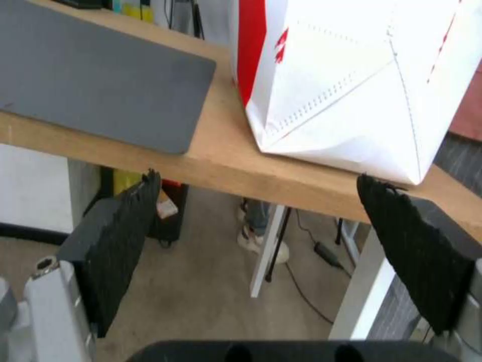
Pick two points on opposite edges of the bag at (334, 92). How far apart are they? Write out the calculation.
Physical size ≈ 22.9 cm
Opposite edges: (239, 92), (464, 92)
Size in the image = 464 - 239 = 225 px
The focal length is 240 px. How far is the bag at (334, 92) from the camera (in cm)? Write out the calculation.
Depth = focal length × physical size / size in the image = 240 × 22.9 / 225 = 24.4 cm
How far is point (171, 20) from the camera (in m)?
1.782
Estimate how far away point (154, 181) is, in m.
0.118
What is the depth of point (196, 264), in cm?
114.0
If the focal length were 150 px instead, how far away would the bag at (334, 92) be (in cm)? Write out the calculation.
Depth = focal length × physical size / size in the image = 150 × 22.9 / 225 = 15.3 cm
